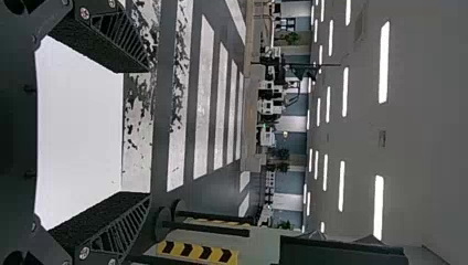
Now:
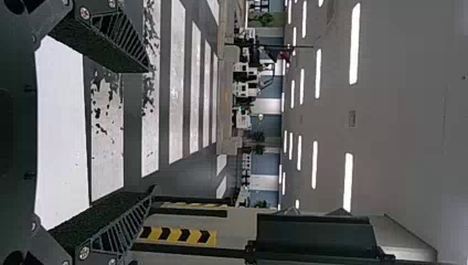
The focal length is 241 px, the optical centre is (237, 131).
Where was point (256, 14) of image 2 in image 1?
[282, 34]
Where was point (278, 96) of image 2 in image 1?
[304, 114]
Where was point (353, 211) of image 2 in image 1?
[385, 239]
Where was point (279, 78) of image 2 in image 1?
[305, 96]
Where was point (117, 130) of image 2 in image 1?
[147, 146]
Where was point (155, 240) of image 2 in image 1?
[176, 255]
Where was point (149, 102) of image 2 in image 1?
[177, 119]
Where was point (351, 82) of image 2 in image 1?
[381, 100]
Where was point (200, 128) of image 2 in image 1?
[224, 145]
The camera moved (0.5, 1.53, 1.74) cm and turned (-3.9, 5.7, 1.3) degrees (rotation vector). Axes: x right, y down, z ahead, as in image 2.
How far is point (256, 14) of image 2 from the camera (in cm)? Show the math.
Match in image 1: (282, 34)
Lens distortion: small
With the camera's turn undone = (282, 34) rotated by (3.9, -5.7, -1.3) degrees = (256, 15)
Shift in y = 15 − 14 = 1 px, too small to triangulate
Depth ≈ 1353.3 cm
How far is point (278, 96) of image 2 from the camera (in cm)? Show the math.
Match in image 1: (304, 114)
Lens distortion: small
With the camera's turn undone = (304, 114) rotated by (3.9, -5.7, -1.3) degrees = (279, 97)
Shift in x = 279 − 278 = 1 px, too small to triangulate
Depth ≈ 1333.2 cm
